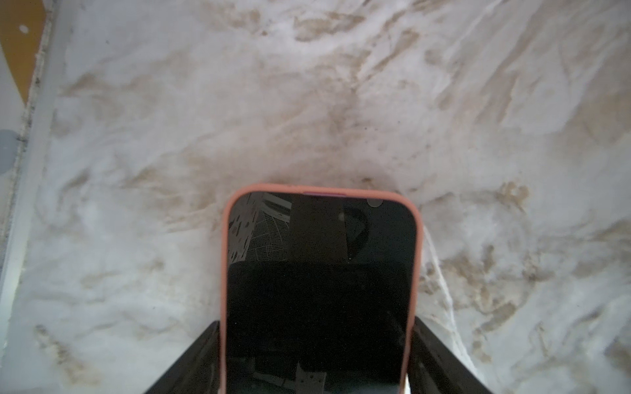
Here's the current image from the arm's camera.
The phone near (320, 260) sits 34 mm from the gripper's fingertips.
